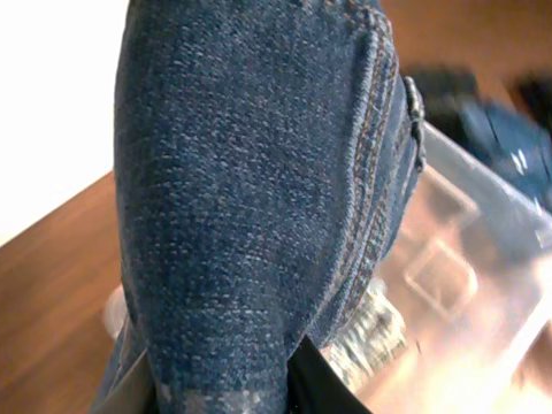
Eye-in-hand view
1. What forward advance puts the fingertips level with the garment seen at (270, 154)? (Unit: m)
0.006 m.
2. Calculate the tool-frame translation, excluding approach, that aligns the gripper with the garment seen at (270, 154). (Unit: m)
Right by 0.009 m / up by 0.047 m.
